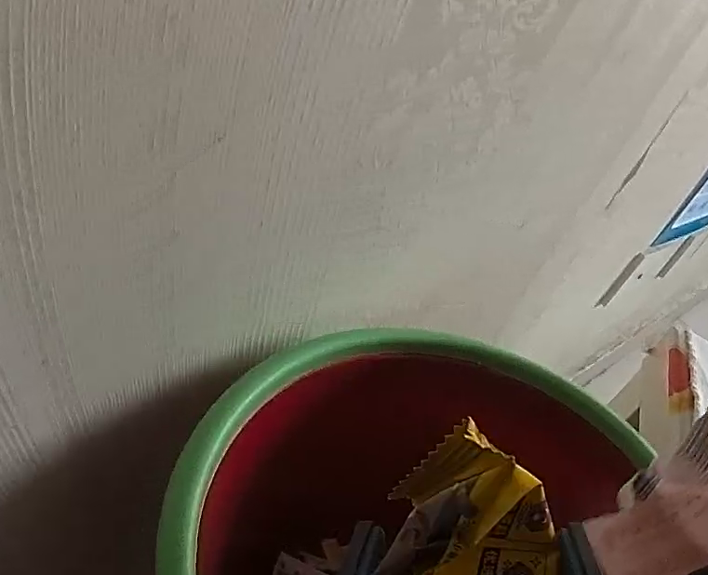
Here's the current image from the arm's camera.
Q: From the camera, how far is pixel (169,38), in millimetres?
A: 132 mm
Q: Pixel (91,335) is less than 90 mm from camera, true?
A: no
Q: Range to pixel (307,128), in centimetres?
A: 18.5 cm
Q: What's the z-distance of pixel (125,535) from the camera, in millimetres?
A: 295 mm
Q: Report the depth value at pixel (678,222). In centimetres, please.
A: 57.7 cm
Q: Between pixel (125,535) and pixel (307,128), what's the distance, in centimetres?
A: 25.1 cm
